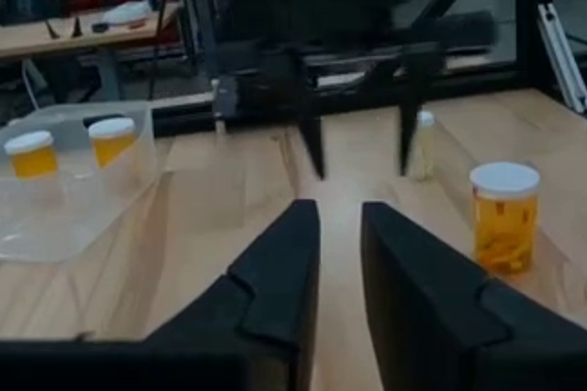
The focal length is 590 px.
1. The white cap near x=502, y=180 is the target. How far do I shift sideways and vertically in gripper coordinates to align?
It's 129 mm to the right and 111 mm down.
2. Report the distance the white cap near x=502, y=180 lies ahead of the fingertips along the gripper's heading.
The white cap near x=502, y=180: 266 mm.
